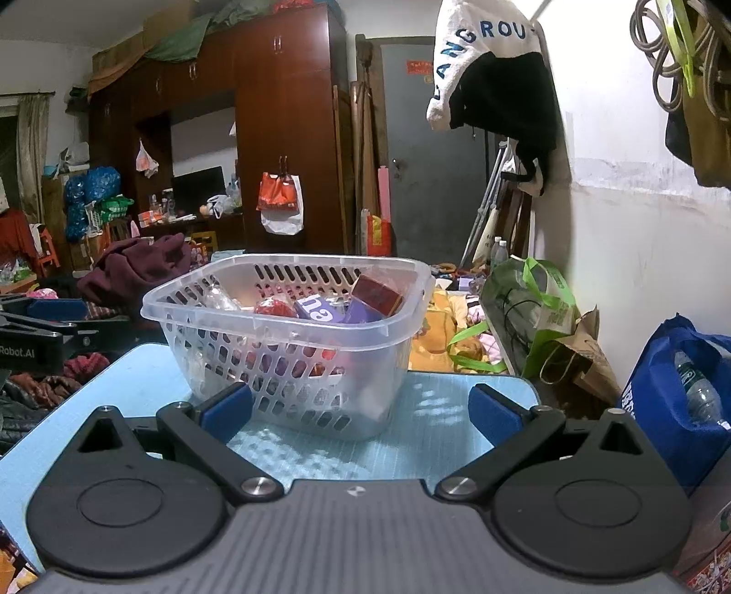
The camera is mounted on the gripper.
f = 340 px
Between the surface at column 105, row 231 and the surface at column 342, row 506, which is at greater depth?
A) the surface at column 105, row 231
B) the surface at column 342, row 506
A

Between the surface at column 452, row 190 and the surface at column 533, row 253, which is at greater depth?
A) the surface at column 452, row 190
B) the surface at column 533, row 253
A

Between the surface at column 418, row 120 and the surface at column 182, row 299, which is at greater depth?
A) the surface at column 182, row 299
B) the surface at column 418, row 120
B

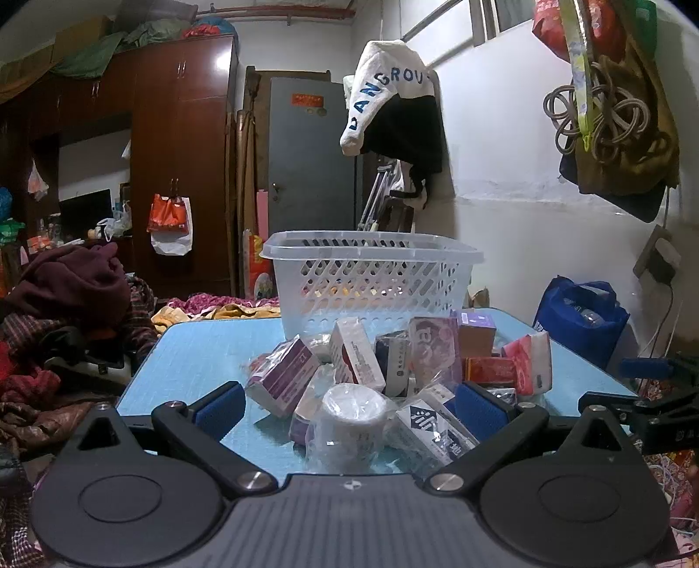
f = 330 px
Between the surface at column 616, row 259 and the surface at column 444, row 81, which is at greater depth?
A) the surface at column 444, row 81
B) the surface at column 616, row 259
A

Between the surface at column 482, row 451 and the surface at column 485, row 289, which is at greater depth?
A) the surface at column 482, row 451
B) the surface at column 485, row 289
B

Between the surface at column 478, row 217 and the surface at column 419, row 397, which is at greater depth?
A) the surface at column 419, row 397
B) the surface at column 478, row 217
B

